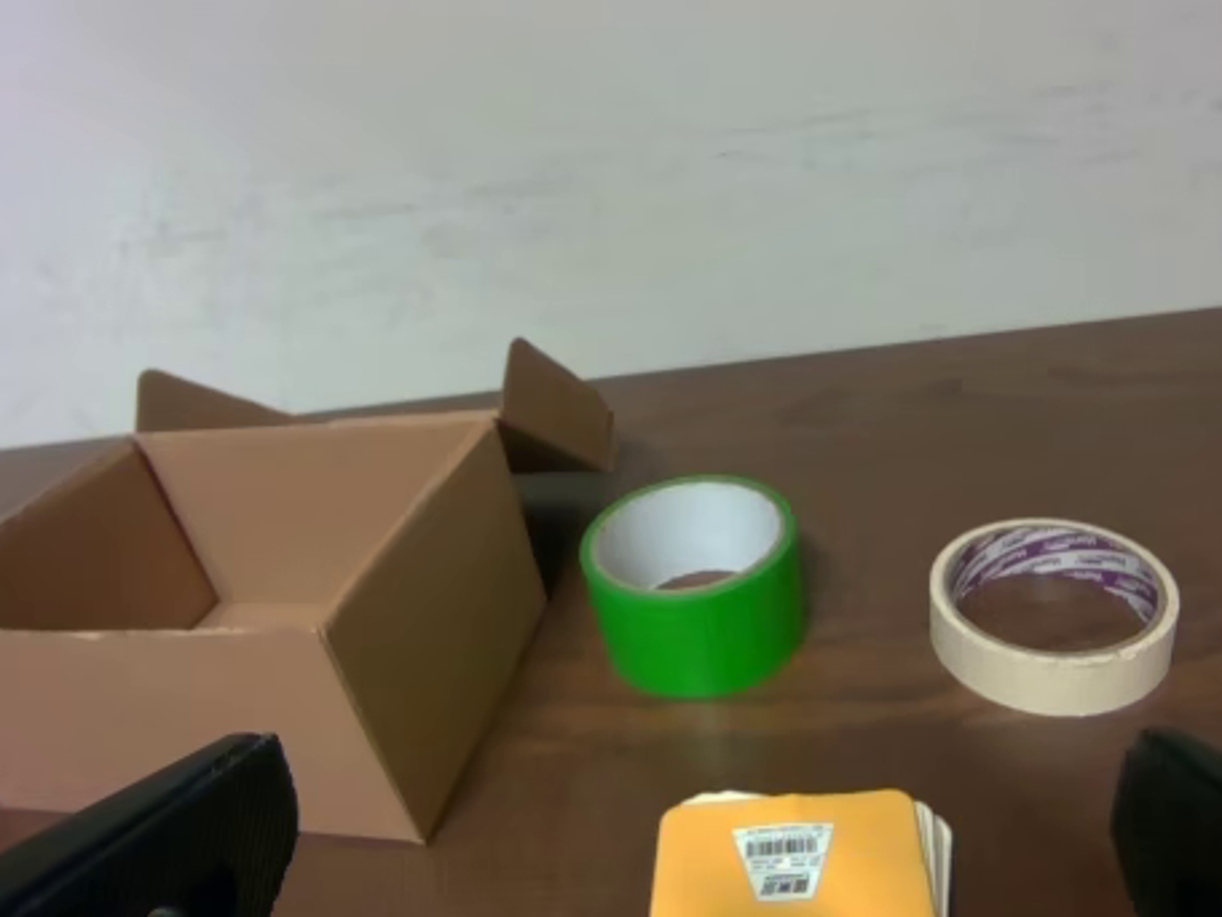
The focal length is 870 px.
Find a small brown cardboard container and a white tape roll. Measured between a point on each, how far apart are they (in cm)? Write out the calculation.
Small brown cardboard container: pixel (266, 577), depth ≈ 43.9 cm
White tape roll: pixel (1065, 685), depth ≈ 30.1 cm
Difference across the image ≈ 34.7 cm
Depth difference = 43.9 − 30.1 = 13.8 cm
Straight-line distance = √(difference across the image² + depth difference²) = √(34.7² + 13.8²) = 37.3 cm
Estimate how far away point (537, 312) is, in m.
0.62
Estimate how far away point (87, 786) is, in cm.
31.9
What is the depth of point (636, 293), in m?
0.61
